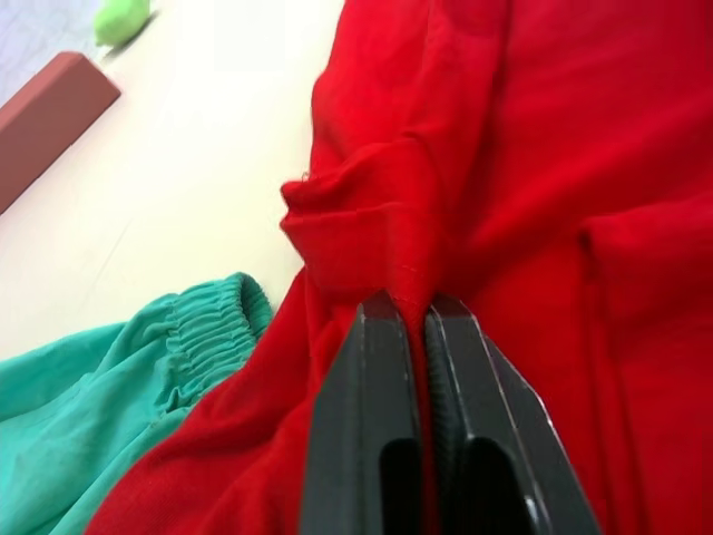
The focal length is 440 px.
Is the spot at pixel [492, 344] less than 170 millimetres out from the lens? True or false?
true
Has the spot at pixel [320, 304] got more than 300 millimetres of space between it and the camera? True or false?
false
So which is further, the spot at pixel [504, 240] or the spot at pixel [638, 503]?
spot at pixel [504, 240]
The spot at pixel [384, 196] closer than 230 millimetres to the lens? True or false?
true
